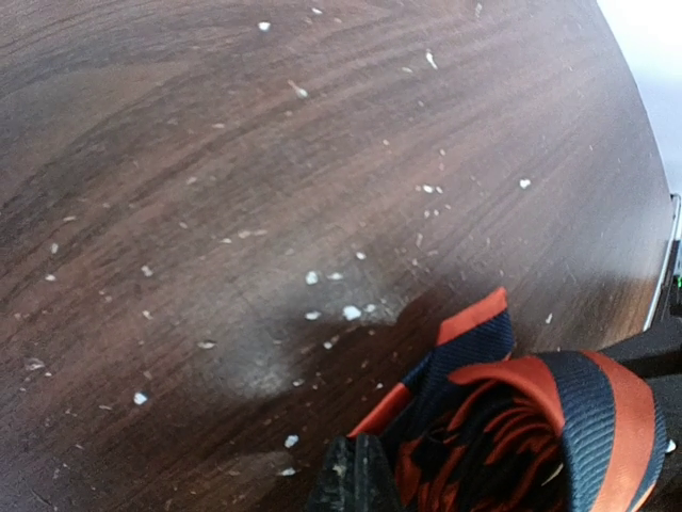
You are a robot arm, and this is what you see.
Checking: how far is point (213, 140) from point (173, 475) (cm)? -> 8.7
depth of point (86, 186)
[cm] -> 6.8
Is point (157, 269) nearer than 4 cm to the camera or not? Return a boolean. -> False
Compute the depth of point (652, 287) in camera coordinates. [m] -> 0.260
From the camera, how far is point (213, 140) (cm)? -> 8.4
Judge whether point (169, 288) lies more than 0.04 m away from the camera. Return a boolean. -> True
